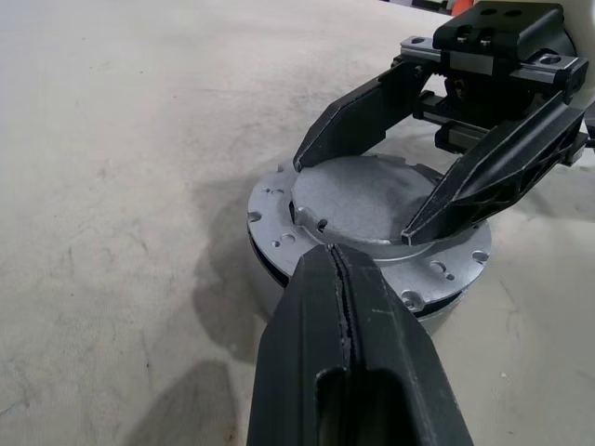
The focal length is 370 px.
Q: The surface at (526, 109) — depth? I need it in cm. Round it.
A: 14 cm.
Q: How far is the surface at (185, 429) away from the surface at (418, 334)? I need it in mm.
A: 79 mm.
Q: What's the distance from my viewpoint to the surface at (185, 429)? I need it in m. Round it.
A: 0.11 m.
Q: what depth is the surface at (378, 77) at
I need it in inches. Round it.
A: 6 in.
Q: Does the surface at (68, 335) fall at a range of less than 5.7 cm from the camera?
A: No.
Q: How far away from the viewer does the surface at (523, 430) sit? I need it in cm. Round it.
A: 12 cm.
